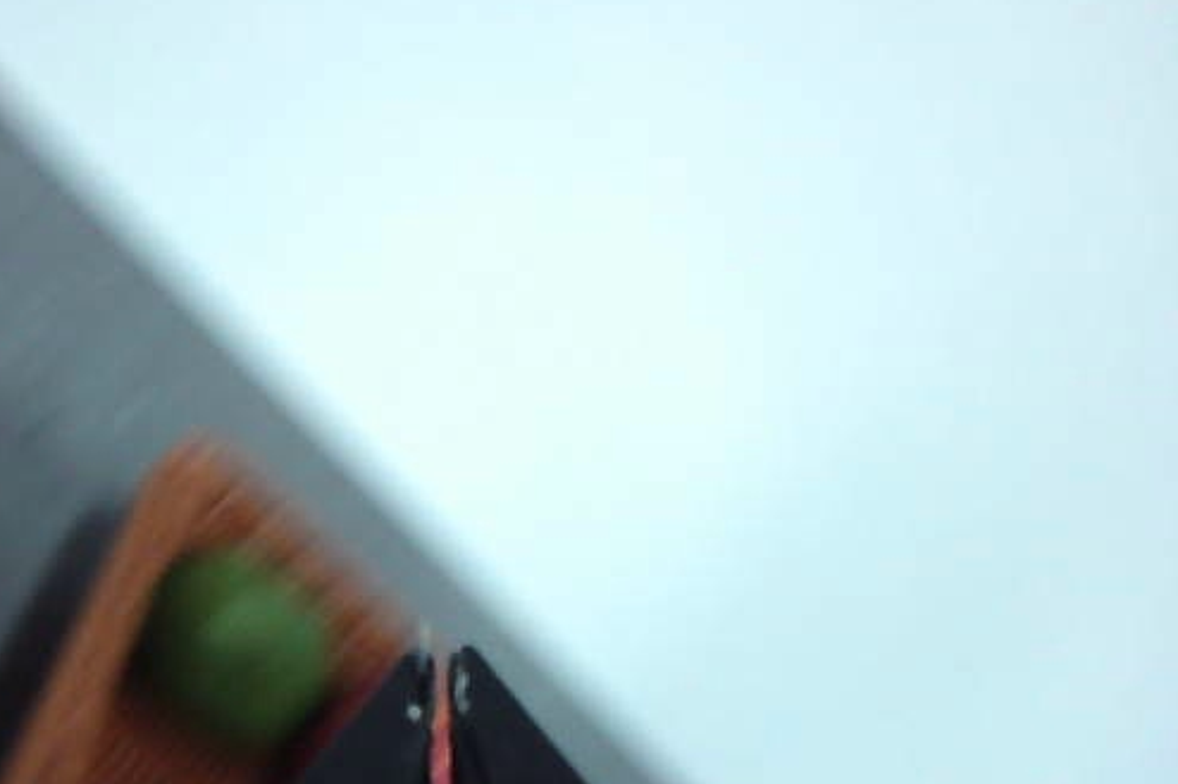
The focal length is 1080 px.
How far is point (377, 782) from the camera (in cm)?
9.4
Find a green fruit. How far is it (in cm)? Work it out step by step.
Pixel: (237, 644)
Edges: (186, 714), (284, 583)
Size in the image = √((284 − 186)² + (714 − 583)²) = 164 px
Real size ≈ 5.3 cm
Depth = focal length × real size ÷ size in the image = 1080 × 5.3 ÷ 164 = 34.9 cm
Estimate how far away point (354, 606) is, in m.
0.44
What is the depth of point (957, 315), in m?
0.75
